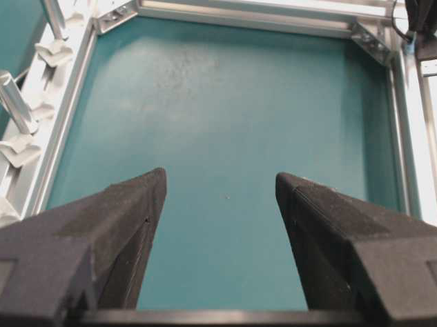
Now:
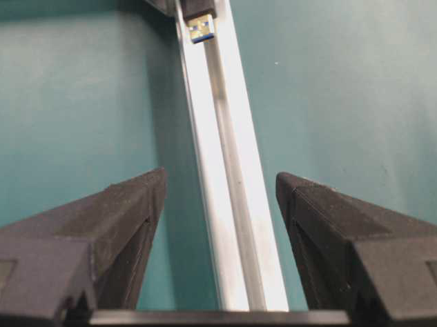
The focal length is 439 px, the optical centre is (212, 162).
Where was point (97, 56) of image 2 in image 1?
[325, 82]
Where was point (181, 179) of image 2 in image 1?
[383, 180]
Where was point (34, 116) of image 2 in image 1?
[278, 113]
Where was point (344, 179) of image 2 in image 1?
out of view
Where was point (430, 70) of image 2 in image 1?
out of view
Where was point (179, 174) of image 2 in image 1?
[382, 175]
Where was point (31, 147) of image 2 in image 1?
[274, 133]
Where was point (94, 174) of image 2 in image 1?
[319, 161]
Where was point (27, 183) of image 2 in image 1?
[269, 156]
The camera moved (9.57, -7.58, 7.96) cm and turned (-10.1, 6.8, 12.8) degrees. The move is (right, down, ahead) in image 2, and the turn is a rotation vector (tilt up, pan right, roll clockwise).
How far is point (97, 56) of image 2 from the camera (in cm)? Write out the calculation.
Same point in image 1: (325, 82)
Lens distortion: small
With the camera's turn undone = (325, 82) rotated by (10.1, -6.8, -12.8) degrees = (246, -17)
Shift in x = 246 - 97 = 149 px
Pixels from centre = 246 - 212 = 34 px
Depth = (focal length * move right - pixels from centre * move ahead) / shift = (439 * 9.57 - 34 * 7.96) / 149 = (4201.23 - 270.64) / 149 = 3930.59 / 149 = 26.4 cm
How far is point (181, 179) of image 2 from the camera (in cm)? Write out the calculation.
Same point in image 1: (383, 180)
Lens distortion: small
With the camera's turn undone = (383, 180) rotated by (10.1, -6.8, -12.8) degrees = (319, 72)
Shift in x = 319 - 181 = 138 px
Pixels from centre = 319 - 212 = 107 px
Depth = (focal length * move right - pixels from centre * move ahead) / shift = (439 * 9.57 - 107 * 7.96) / 138 = (4201.23 - 851.72) / 138 = 3349.51 / 138 = 24.3 cm
